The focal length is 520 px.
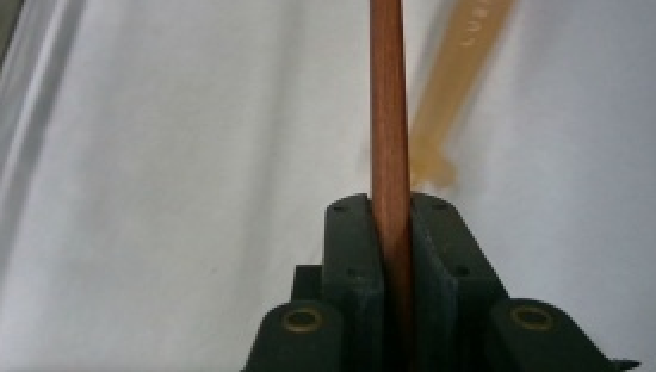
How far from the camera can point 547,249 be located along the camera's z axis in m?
0.159

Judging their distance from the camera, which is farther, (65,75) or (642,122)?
(65,75)

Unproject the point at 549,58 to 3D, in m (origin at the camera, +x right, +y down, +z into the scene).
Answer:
(0.076, -0.043, 0.175)

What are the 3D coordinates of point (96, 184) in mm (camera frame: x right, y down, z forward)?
(-80, 0, 182)

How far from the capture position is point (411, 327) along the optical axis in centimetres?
8.8

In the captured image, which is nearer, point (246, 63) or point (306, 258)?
point (306, 258)

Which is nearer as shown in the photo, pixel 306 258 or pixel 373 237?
pixel 373 237

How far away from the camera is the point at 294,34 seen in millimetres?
188

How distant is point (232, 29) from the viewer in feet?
0.628

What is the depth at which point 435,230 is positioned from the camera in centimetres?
9.0

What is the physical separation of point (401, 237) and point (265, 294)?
8.2 centimetres

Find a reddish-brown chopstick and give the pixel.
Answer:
(387, 94)

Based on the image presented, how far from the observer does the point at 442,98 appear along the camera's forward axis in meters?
0.164

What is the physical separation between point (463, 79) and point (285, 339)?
0.121 meters

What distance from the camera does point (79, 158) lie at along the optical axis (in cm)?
18.5

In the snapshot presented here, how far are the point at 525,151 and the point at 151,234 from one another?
12.7 centimetres

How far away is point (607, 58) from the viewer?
0.567 ft

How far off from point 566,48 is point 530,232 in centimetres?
6.6
